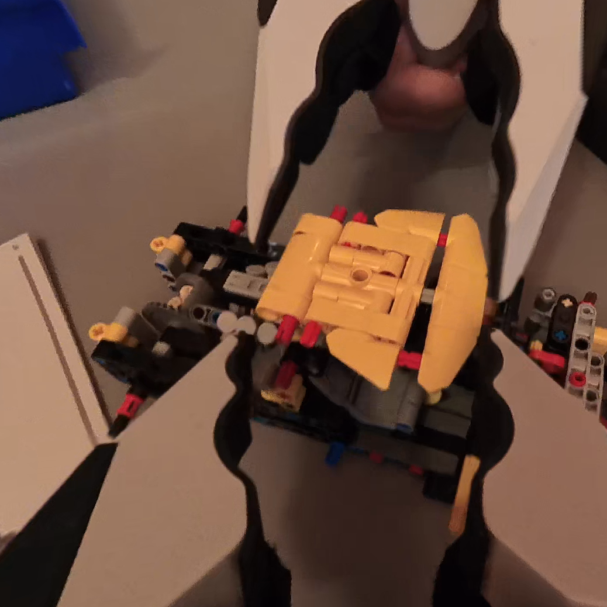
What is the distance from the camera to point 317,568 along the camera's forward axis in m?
0.158

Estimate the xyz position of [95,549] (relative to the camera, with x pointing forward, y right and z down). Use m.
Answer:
(0.070, -0.030, 0.037)

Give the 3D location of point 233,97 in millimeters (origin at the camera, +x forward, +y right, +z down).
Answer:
(319, -38, -122)

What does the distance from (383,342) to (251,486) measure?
0.213ft

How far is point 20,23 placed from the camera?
29.4 centimetres

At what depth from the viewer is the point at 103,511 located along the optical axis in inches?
3.02

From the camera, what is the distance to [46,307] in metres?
0.239

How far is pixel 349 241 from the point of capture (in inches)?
6.12

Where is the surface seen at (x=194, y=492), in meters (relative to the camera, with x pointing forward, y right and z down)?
(0.079, -0.018, 0.032)

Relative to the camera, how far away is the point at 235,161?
0.286 metres

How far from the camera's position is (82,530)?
0.242 ft

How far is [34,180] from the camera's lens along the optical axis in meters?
0.294

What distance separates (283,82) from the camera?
0.159 metres
